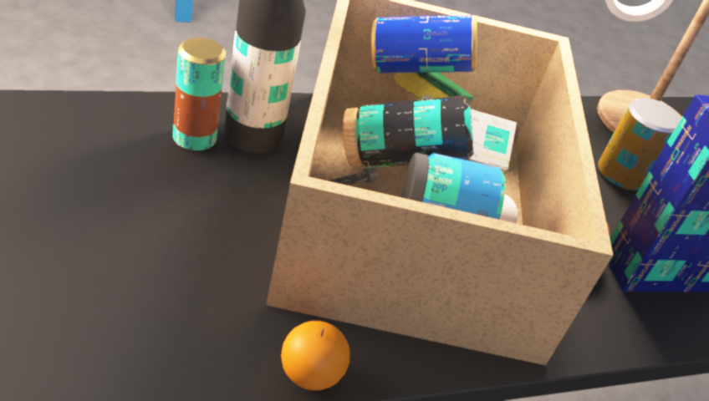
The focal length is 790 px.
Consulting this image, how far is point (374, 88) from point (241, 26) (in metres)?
0.254

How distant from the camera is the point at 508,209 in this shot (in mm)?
917

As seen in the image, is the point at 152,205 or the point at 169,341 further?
the point at 152,205

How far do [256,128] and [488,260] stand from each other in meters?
0.362

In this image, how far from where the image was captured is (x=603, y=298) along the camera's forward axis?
0.919 metres

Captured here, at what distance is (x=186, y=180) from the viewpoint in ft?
3.030

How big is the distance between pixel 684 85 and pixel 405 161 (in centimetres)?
233.9

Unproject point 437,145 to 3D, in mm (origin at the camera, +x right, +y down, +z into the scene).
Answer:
(92, -61, 871)

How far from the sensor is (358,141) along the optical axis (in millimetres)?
885

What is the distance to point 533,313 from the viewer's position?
30.58 inches

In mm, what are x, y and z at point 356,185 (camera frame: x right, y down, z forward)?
(3, -19, 975)

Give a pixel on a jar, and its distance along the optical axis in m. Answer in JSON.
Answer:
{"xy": [455, 185], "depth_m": 0.797}

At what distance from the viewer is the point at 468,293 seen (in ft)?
2.519

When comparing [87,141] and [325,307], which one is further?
[87,141]

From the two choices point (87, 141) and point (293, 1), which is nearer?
point (293, 1)

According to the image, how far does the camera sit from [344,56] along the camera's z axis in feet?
3.454

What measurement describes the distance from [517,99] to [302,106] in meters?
0.294

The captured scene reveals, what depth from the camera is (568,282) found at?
0.744 m
